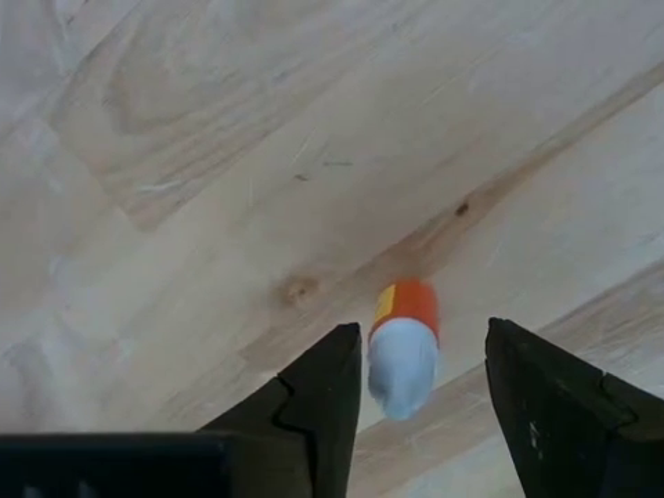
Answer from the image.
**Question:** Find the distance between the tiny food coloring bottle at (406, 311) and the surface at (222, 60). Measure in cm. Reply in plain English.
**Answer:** Roughly 8 centimeters in a straight line.

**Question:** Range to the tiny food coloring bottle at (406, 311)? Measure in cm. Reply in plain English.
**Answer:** Looks like 11 centimeters.

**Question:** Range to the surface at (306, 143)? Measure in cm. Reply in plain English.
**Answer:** It's roughly 12 centimeters from the lens.

